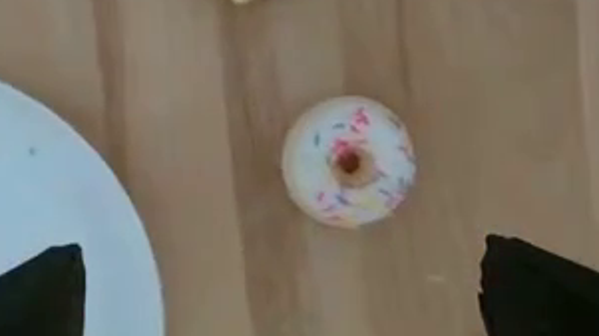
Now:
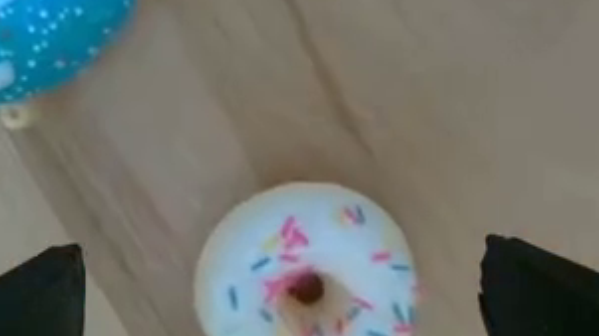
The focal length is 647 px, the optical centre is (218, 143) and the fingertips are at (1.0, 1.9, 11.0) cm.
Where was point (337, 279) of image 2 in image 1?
[372, 157]
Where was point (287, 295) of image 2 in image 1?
[339, 160]
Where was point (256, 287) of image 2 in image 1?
[331, 139]
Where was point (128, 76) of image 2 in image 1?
[297, 8]
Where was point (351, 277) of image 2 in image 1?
[381, 158]
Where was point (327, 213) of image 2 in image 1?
[382, 115]
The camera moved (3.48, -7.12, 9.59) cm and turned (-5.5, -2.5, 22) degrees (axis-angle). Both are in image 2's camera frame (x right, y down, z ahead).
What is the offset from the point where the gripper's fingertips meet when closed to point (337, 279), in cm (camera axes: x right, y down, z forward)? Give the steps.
Same point in image 1: (372, 157)
Lens distortion: small
Without the rotation = (372, 157) rotated by (5.5, 2.5, -22) degrees = (385, 31)
Shift in y = 31 − 279 = -248 px
Pixels from centre = 31 − 143 = -112 px
Depth = (focal length × move down − pixels from centre × move ahead) ÷ shift = (647 × (-7.12) − (-112) × 9.59) ÷ (-248) = (-4606.64 − (-1074.08)) ÷ (-248) = -3532.56 ÷ (-248) = 14.2 cm
Right of the camera = (x − centre x) × depth ÷ focal length = (337 − 218) × 14.2 ÷ 647 = 2.6 cm
Down from the camera = (y − centre y) × depth ÷ focal length = (279 − 143) × 14.2 ÷ 647 = 3.0 cm
From the fingertips = (right, down, depth) − fingertips = (2.6, 3.0, 14.2) − (1.0, 1.9, 11.0) = (1.6, 1.1, 3.2) cm
Between the fingers? no
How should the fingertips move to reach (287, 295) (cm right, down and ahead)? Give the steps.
Same point in image 1: (339, 160)
Lens distortion: small
Without the rotation = (339, 160) rotated by (5.5, 2.5, -22) degrees = (354, 46)
Shift in y = 46 − 295 = -249 px
Pixels from centre = 46 − 143 = -97 px
Depth = (focal length × move down − pixels from centre × move ahead) ÷ shift = (647 × (-7.12) − (-97) × 9.59) ÷ (-249) = (-4606.64 − (-930.23)) ÷ (-249) = -3676.41 ÷ (-249) = 14.8 cm
Right of the camera = (x − centre x) × depth ÷ focal length = (287 − 218) × 14.8 ÷ 647 = 1.6 cm
Down from the camera = (y − centre y) × depth ÷ focal length = (295 − 143) × 14.8 ÷ 647 = 3.5 cm
From the fingertips = (right, down, depth) − fingertips = (1.6, 3.5, 14.8) − (1.0, 1.9, 11.0) = (0.6, 1.6, 3.8) cm
Between the fingers? no
